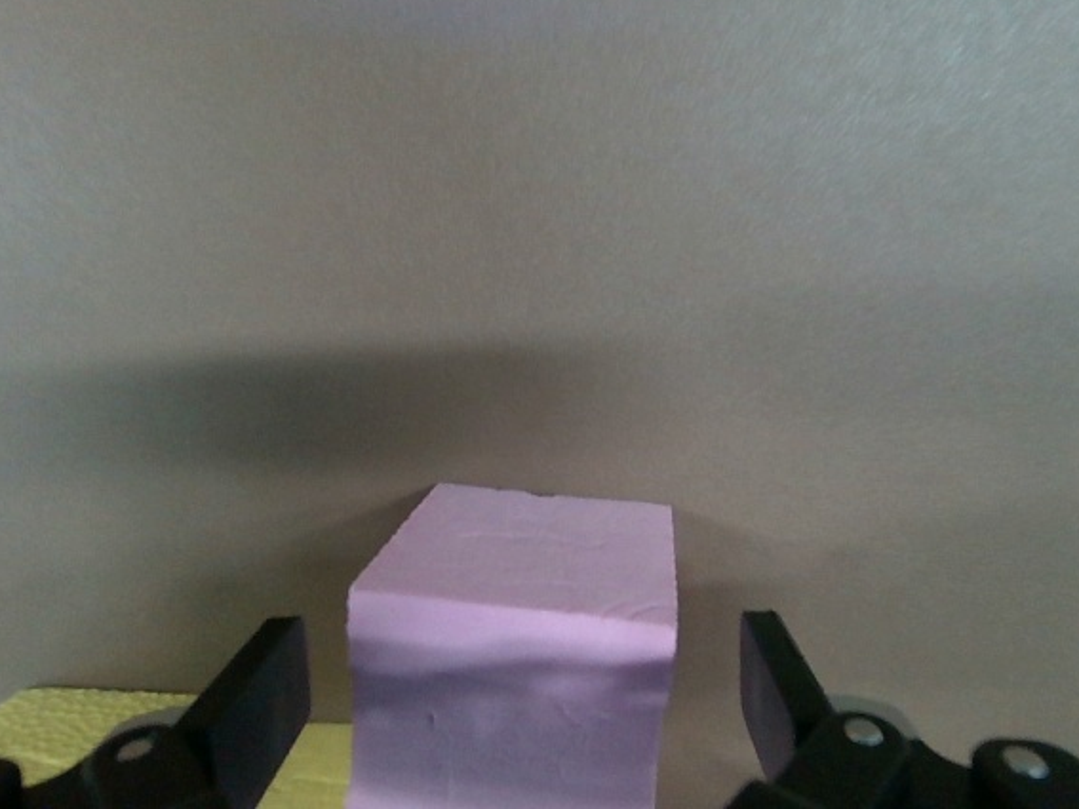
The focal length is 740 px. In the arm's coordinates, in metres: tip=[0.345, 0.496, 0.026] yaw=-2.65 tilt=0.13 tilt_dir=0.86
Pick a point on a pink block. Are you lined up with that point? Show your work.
Pink block: at (516, 697)
Spot straight below the gripper: (527, 623)
Gap right in the image ≈ 0.003 m
Gap up in the image ≈ -0.001 m
Image right, in the arm's axes = (cos(yaw), sin(yaw)) = (cos(-2.65), sin(-2.65)) = (-0.882, -0.472)
Image up, in the arm's axes = (-sin(yaw), cos(yaw)) = (0.472, -0.882)
Move = gap right * image right + gap up * image up = 0.003 * (-0.882, -0.472) + (-0.001) * (0.472, -0.882) = (-0.003, -0.001) m
Goal = tip + move = (0.345, 0.496) + (-0.003, -0.001) = (0.342, 0.495) m
Distance to move = sqrt((-0.003)^2 + (-0.001)^2) = 0.003 m
Lined up (within 0.02 m)? 0.003 < 0.02, so yes
